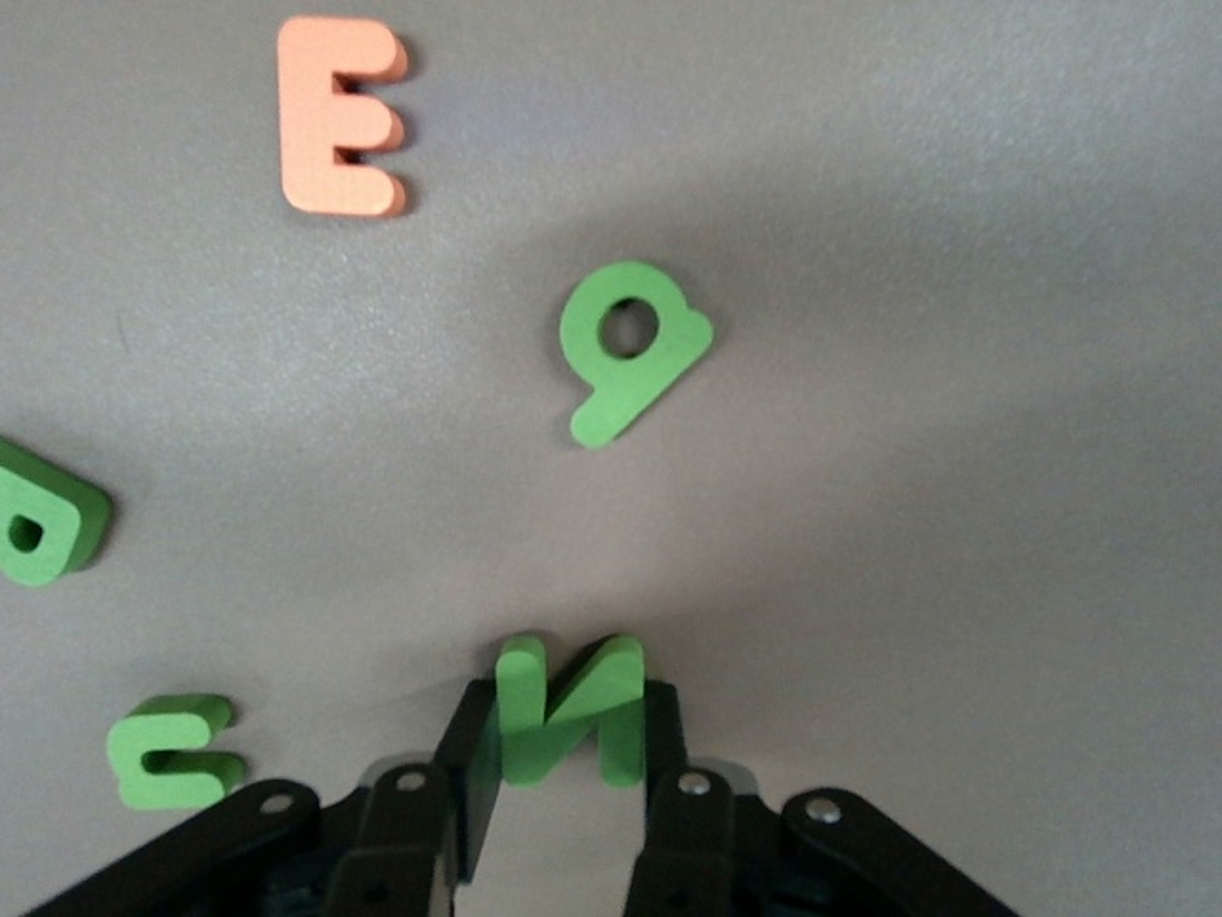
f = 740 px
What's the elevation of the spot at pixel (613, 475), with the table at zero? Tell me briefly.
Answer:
It's 0.0 cm up.
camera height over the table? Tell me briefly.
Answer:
The camera is at 14.3 cm.
